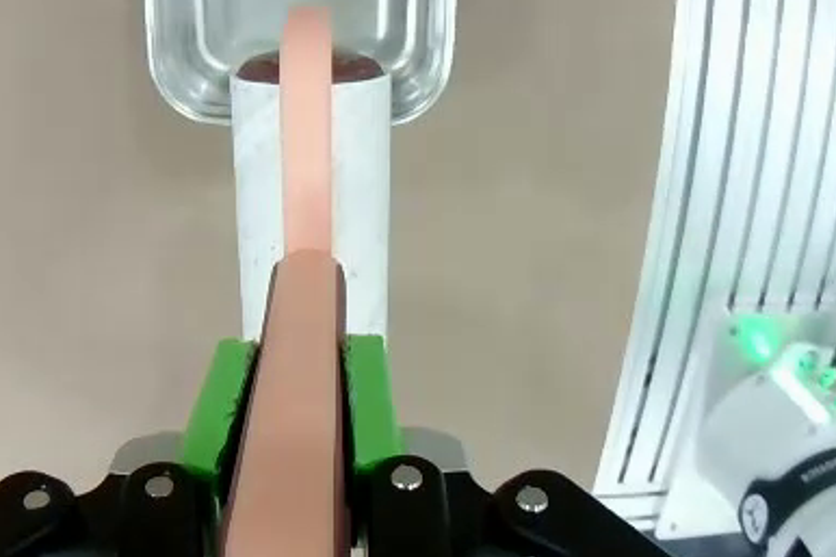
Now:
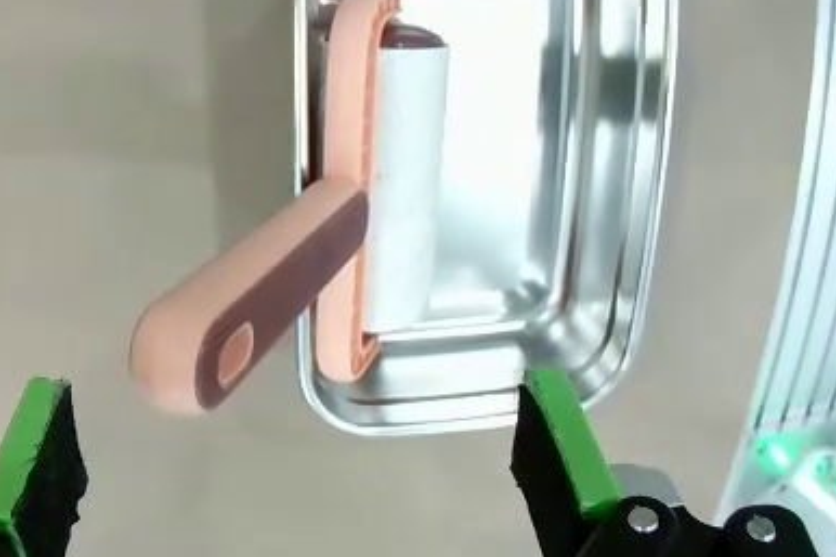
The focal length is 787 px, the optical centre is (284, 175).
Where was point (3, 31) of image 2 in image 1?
out of view
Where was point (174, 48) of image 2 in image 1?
out of view
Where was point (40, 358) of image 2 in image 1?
out of view
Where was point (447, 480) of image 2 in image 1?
hidden
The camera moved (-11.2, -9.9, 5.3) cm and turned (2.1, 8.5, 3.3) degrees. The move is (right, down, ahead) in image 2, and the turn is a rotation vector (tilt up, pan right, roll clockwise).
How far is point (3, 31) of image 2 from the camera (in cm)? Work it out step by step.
Same point in image 1: out of view, so can't triangulate
Estimated depth ≈ 27.5 cm
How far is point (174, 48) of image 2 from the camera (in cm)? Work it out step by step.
Same point in image 1: out of view, so can't triangulate
Estimated depth ≈ 28.3 cm
